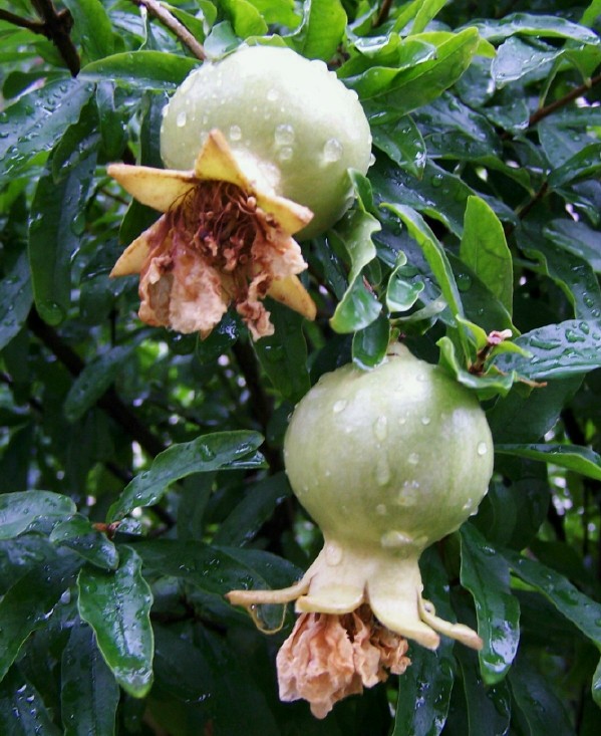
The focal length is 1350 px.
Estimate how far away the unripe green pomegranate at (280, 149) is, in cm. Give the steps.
Edges: (184, 80), (365, 174)
True size ≈ 4.3 cm
Apparent size = √((365 - 184)² + (174 - 80)²) = 204 px
Distance from the camera = focal length · true size / apparent size = 1350 · 4.3 / 204 = 28.5 cm
